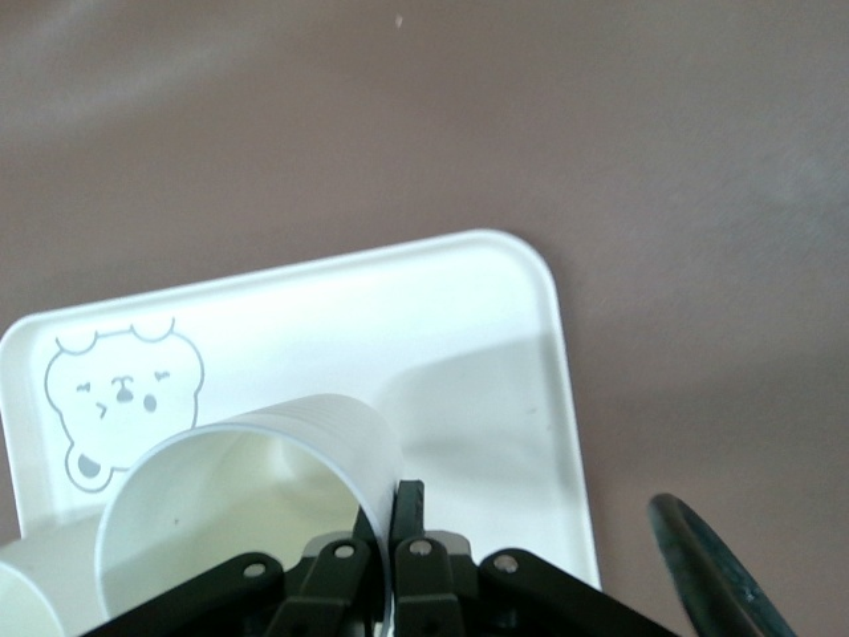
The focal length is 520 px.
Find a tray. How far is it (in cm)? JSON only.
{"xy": [434, 331], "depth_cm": 24.5}
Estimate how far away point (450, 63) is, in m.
0.242
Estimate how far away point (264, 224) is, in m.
0.265
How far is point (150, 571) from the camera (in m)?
0.142
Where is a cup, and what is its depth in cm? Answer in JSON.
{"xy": [272, 478], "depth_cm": 19.4}
